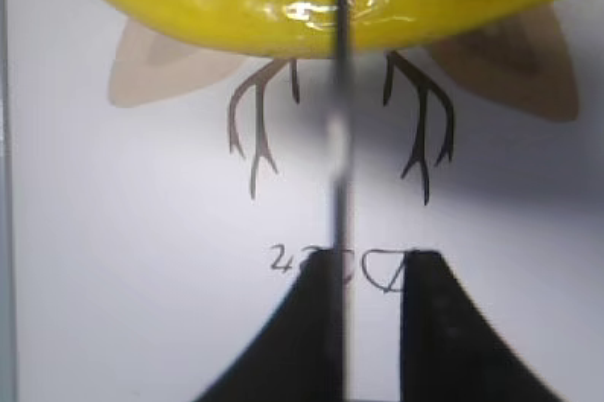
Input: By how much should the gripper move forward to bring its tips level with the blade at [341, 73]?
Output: 11.3 centimeters
